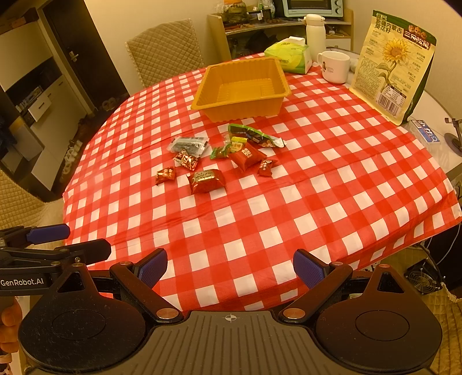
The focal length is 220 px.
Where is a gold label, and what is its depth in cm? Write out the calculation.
Pixel: (205, 176)
Opposite edges: (192, 178), (214, 174)
Size in pixels = sqrt((214 - 192)^2 + (178 - 174)^2) = 22 px
True size ≈ 3.8 cm
Depth = focal length * true size / size in pixels = 220 * 3.8 / 22 = 38.0 cm
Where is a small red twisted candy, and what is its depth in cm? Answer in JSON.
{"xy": [165, 175], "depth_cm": 40.2}
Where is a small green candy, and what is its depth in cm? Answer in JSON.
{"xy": [219, 152], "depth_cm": 41.0}
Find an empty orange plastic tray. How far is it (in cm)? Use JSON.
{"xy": [241, 109], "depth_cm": 44.4}
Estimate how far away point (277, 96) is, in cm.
39.2
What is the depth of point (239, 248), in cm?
30.9
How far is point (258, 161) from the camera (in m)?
0.394
